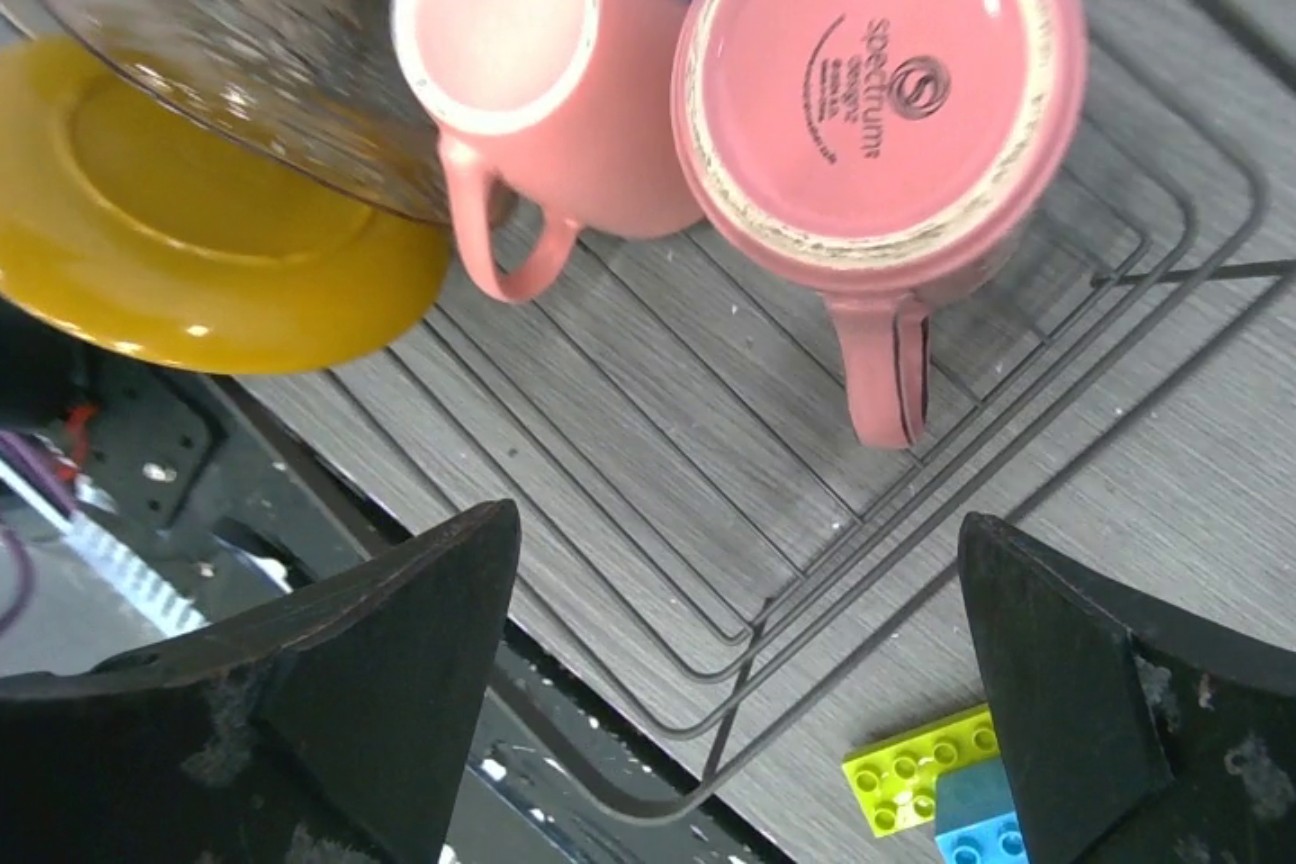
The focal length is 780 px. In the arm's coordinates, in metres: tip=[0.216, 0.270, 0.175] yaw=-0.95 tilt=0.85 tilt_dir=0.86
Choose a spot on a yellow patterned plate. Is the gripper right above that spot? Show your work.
Yellow patterned plate: pixel (168, 243)
Going straight down, the gripper lands at: (844, 451)
Offset right in the picture ~ -0.193 m
Offset up in the picture ~ 0.068 m
Picture right, in the arm's axes = (cos(yaw), sin(yaw)) = (cos(-0.95), sin(-0.95)) = (0.582, -0.813)
Picture up, in the arm's axes = (-sin(yaw), cos(yaw)) = (0.813, 0.582)
Move = offset right * picture right + offset up * picture up = -0.193 * (0.582, -0.813) + 0.068 * (0.813, 0.582) = (-0.057, 0.196) m
New position = tip + move = (0.216, 0.270) + (-0.057, 0.196) = (0.159, 0.466) m
Length of the move = sqrt((-0.057)**2 + 0.196**2) = 0.204 m
Lined up (within 0.02 m)? 0.204 >= 0.02, so no
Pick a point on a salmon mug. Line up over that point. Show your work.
Salmon mug: pixel (873, 112)
Going straight down, the gripper lands at: (844, 451)
Offset right in the picture ~ 0.023 m
Offset up in the picture ~ 0.083 m
Picture right, in the arm's axes = (cos(yaw), sin(yaw)) = (cos(-0.95), sin(-0.95)) = (0.582, -0.813)
Picture up, in the arm's axes = (-sin(yaw), cos(yaw)) = (0.813, 0.582)
Move = offset right * picture right + offset up * picture up = 0.023 * (0.582, -0.813) + 0.083 * (0.813, 0.582) = (0.081, 0.030) m
New position = tip + move = (0.216, 0.270) + (0.081, 0.030) = (0.297, 0.300) m
Length of the move = sqrt(0.081**2 + 0.030**2) = 0.086 m
Lined up before the move (within 0.02 m)? 0.086 >= 0.02, so no
